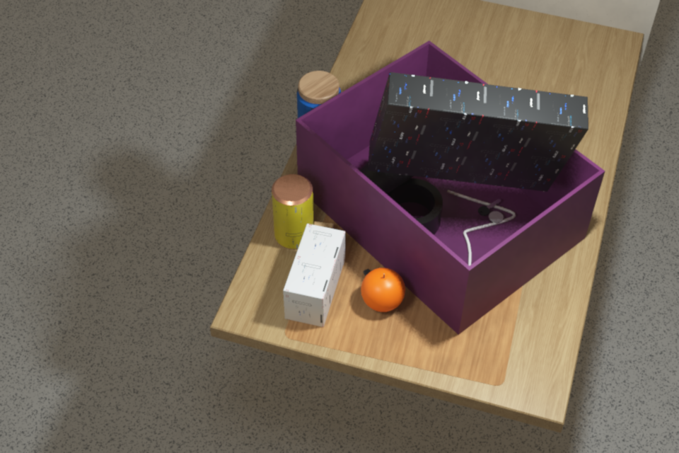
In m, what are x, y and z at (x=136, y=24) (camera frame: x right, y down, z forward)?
(-0.582, -0.580, 3.067)

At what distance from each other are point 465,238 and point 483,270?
21.3 cm

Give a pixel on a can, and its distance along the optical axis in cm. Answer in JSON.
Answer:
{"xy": [291, 209], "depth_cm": 170.2}

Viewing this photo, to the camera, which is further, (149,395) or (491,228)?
(149,395)

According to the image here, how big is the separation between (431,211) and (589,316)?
2.693ft

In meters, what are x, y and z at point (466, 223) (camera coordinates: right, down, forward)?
(0.216, -0.005, 1.821)

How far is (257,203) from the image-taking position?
8.688ft

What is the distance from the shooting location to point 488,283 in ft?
5.36

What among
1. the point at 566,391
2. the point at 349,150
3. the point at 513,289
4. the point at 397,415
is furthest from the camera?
the point at 397,415

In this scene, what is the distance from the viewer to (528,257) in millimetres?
1680

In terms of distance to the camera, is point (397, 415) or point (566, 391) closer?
point (566, 391)

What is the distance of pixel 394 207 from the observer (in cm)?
163.0

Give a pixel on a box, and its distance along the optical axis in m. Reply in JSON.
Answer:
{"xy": [475, 132], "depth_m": 1.557}

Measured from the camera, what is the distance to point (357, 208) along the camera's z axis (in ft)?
5.68

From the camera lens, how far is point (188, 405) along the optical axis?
229.1 centimetres

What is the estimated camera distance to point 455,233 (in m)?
1.81

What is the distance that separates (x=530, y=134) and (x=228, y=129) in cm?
138.1

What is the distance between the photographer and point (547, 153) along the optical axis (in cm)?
160.1

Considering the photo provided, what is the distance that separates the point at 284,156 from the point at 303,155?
968 millimetres
